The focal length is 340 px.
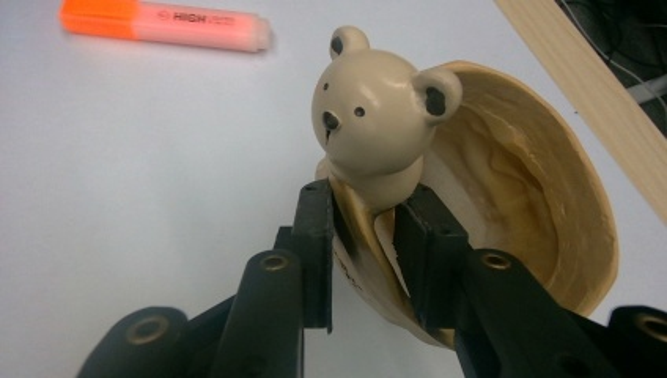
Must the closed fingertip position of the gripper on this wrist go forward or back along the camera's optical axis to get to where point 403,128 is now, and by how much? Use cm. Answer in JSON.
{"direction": "back", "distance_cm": 4.6}

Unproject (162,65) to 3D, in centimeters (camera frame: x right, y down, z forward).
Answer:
(-10.7, -7.7, 21.4)

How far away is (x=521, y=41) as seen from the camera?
0.282m

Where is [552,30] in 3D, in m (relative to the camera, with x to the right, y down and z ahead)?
(0.212, -0.151, 0.326)

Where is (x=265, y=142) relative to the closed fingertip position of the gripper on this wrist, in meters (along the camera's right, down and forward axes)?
(-0.050, -0.034, 0.097)

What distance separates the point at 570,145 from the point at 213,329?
0.335 ft

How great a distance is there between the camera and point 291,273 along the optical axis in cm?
6.6

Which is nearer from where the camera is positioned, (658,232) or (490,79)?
(490,79)

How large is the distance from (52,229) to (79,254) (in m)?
0.019

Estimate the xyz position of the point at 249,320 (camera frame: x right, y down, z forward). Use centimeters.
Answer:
(-1.3, 2.1, 5.4)

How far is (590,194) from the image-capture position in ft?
0.310

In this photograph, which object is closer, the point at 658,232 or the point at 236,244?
the point at 236,244

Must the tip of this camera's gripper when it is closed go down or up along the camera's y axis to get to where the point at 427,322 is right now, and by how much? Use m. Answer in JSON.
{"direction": "down", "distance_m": 0.024}

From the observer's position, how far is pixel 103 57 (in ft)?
0.685

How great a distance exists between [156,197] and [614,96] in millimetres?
385

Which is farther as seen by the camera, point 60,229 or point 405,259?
point 60,229

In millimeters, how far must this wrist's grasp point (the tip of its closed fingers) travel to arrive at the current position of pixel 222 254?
101

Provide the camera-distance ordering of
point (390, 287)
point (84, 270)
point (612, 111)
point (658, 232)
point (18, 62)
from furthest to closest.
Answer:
point (612, 111) → point (658, 232) → point (18, 62) → point (84, 270) → point (390, 287)

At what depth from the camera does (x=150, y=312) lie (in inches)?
2.37

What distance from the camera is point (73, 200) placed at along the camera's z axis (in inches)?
7.00

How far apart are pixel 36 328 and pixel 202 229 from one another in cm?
8.3

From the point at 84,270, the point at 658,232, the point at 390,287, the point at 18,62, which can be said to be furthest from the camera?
the point at 658,232

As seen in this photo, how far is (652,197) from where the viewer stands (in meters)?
0.274

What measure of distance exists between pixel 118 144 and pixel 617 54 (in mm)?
1710

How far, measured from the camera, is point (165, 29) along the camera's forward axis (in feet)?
0.686

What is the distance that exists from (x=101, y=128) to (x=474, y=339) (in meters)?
0.214

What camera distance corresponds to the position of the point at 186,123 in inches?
8.03
